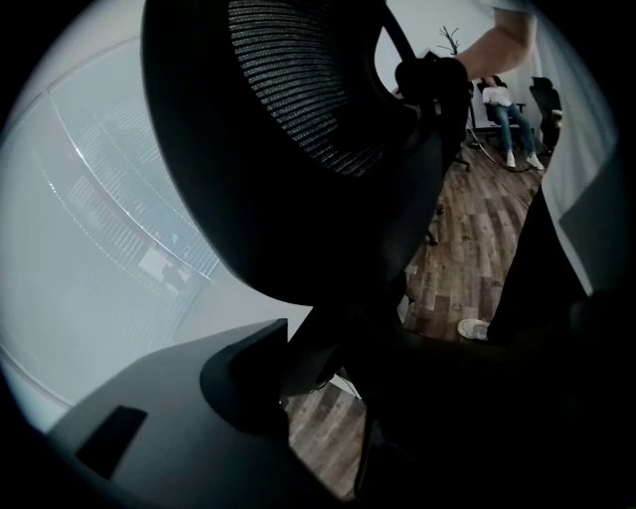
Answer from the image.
- How far back from the lens is the spot at 418,269?
A) 1.060 metres
B) 0.617 metres
- A
- More than 0.2 metres between the camera and the spot at 201,254?
A) No
B) Yes
- B
- How far from the camera would you say the spot at 197,282 is?
A) 0.552 metres
B) 2.464 metres
C) 1.167 metres
- A
- Need depth of the spot at 188,235 from the camera.
A) 1.813 metres
B) 0.520 metres
C) 0.971 metres
- B
- Camera distance of the spot at 450,214?
A) 2.033 metres
B) 1.143 metres
- B
